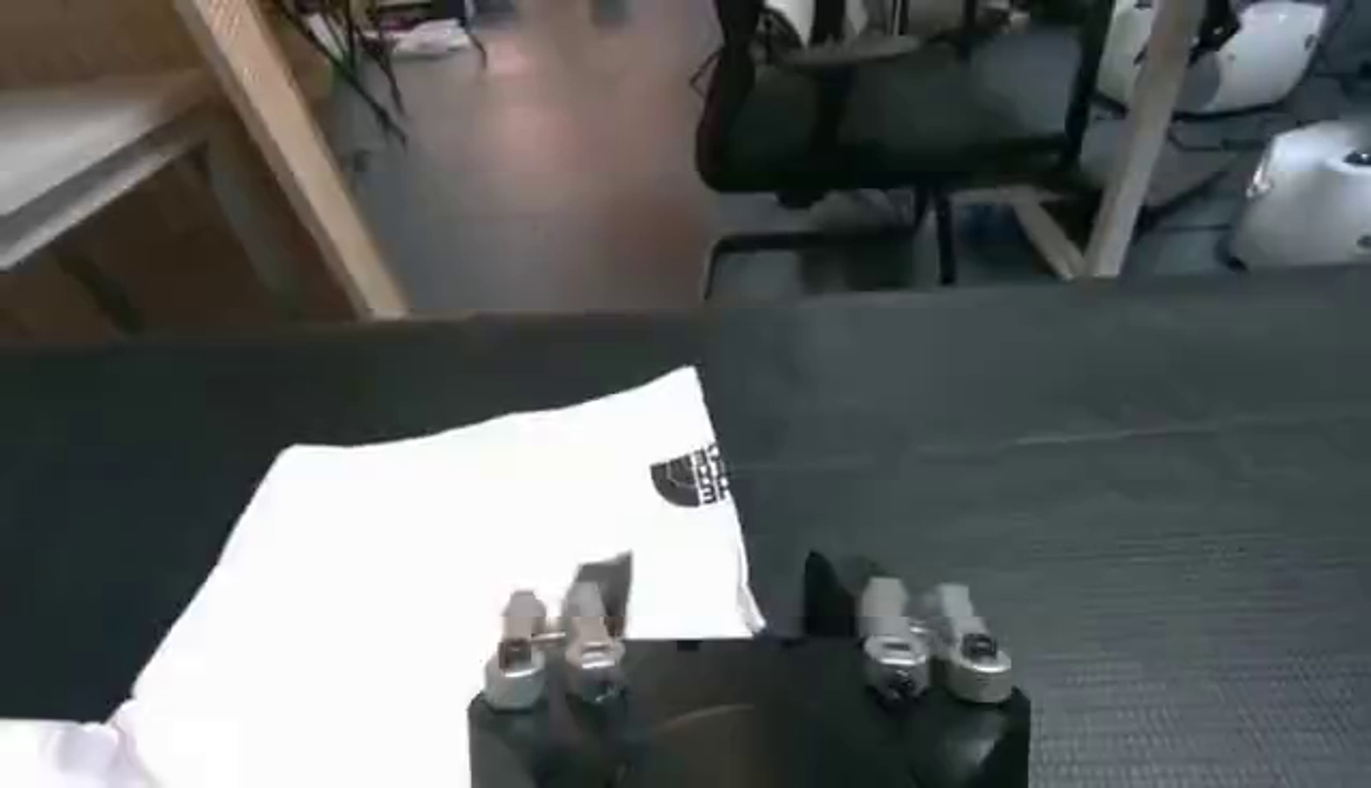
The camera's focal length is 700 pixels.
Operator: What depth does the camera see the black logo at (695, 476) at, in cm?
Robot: 25.8 centimeters.
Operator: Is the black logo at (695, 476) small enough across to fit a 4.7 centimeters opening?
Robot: Yep.
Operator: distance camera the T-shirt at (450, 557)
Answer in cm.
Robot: 24.5 centimeters.
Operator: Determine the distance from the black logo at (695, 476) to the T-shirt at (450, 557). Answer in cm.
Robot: 9.1 centimeters.
